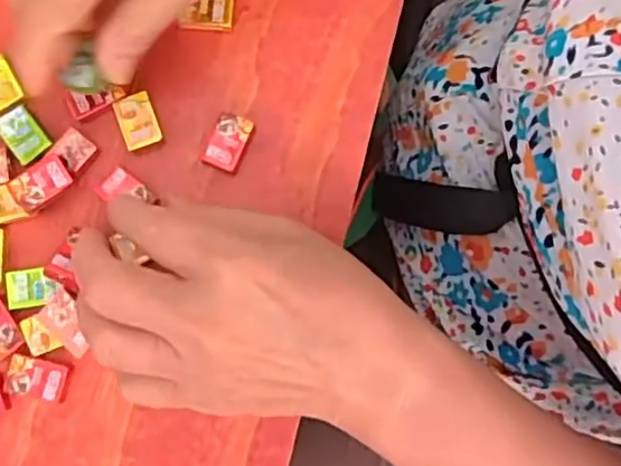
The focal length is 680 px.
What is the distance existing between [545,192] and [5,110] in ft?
0.791

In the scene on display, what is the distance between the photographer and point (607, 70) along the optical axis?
24.5 cm

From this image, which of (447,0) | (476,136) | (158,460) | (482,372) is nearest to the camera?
(482,372)

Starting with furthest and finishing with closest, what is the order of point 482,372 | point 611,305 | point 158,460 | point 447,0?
point 447,0, point 158,460, point 482,372, point 611,305

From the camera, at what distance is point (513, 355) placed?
1.193 ft

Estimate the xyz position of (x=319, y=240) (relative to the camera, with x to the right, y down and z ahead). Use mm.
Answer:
(3, 2, 275)

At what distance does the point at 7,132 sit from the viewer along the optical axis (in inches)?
11.87

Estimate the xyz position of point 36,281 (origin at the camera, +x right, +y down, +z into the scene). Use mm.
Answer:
(-121, 21, 296)

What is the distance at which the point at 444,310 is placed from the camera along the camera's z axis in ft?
1.282

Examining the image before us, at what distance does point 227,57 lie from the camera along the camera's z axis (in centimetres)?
31.9

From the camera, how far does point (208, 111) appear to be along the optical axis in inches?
12.40

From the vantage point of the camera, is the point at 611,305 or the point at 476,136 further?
the point at 476,136

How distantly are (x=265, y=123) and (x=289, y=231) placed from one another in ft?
0.221

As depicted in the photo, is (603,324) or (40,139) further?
(40,139)

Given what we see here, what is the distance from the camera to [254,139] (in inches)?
12.36

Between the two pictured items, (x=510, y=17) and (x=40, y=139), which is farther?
(x=510, y=17)

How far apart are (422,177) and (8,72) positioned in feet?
0.729

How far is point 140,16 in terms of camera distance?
0.262m

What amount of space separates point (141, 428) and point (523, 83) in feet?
0.736

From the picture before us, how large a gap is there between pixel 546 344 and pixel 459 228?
0.070 meters

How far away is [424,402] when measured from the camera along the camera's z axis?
258mm

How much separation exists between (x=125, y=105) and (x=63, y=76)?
0.032 meters

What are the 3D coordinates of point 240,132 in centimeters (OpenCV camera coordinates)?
(-3.2, -4.6, 30.7)
